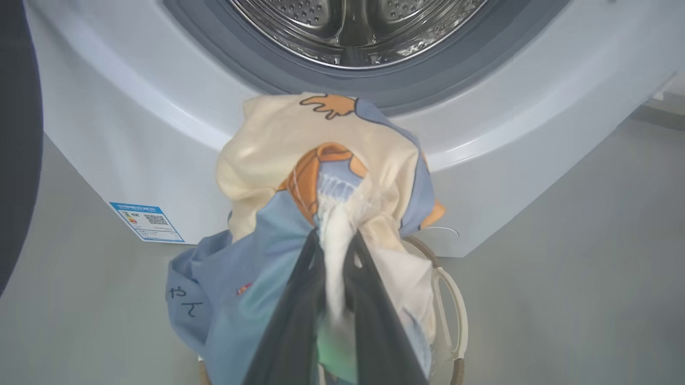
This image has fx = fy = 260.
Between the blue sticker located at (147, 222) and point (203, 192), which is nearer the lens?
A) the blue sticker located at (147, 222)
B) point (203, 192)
B) point (203, 192)
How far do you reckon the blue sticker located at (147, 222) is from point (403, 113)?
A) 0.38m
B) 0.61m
A) 0.38m
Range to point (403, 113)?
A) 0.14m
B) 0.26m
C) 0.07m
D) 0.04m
B) 0.26m
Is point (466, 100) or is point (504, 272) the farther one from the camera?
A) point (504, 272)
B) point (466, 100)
A) point (504, 272)
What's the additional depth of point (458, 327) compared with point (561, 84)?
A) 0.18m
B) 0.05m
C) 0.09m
C) 0.09m
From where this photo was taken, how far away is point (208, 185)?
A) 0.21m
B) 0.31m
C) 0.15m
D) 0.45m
B) 0.31m
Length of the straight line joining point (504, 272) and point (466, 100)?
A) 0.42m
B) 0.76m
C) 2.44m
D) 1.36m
A) 0.42m
